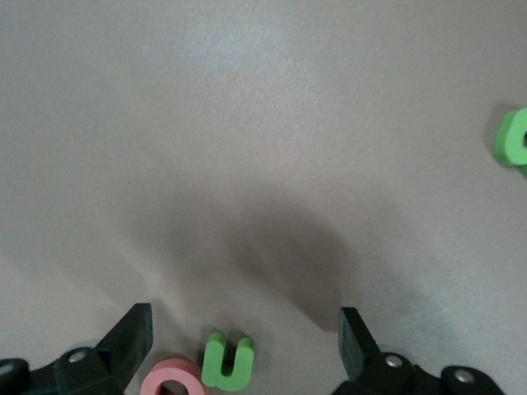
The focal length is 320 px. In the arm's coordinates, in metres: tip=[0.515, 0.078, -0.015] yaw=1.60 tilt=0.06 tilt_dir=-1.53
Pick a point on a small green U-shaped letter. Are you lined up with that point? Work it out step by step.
Small green U-shaped letter: at (227, 378)
Where the gripper would land: (246, 321)
Error right in the picture ≈ -0.008 m
Error up in the picture ≈ -0.021 m
Picture right, in the arm's axes = (cos(yaw), sin(yaw)) = (cos(1.60), sin(1.60)) = (-0.029, 1.000)
Picture up, in the arm's axes = (-sin(yaw), cos(yaw)) = (-1.000, -0.029)
Move = error right * picture right + error up * picture up = -0.008 * (-0.029, 1.000) + (-0.021) * (-1.000, -0.029) = (0.021, -0.007) m
Goal = tip + move = (0.515, 0.078) + (0.021, -0.007) = (0.536, 0.071) m
Distance to move = sqrt(0.021^2 + (-0.007)^2) = 0.022 m
Lined up (within 0.02 m)? 0.022 >= 0.02, so no
